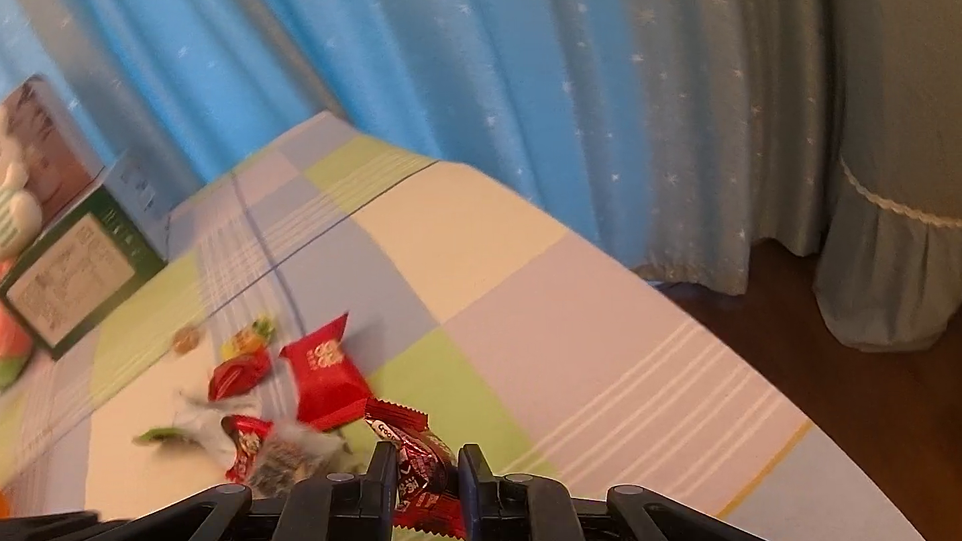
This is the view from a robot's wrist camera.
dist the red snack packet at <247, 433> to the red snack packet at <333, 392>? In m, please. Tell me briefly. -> ~0.051 metres
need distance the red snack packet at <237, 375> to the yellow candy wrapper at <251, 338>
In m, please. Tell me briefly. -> I get 0.034 metres.
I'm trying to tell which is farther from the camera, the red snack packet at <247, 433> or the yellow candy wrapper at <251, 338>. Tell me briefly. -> It's the yellow candy wrapper.
